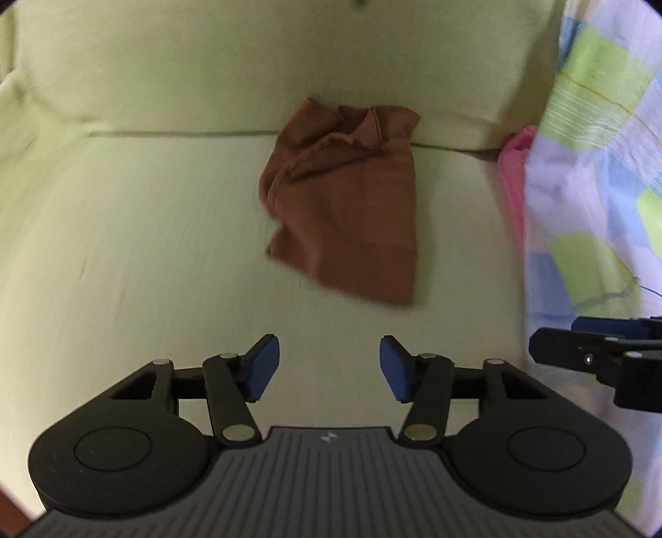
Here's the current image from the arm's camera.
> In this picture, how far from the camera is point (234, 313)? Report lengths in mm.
237 millimeters or so.
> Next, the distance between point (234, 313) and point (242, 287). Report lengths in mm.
roughly 23 millimeters
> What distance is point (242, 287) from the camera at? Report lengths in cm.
About 24.8 centimeters.
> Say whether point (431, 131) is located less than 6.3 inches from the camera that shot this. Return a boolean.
false
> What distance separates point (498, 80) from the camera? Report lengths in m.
About 0.250 meters.
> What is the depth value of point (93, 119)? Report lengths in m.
Maybe 0.300 meters.
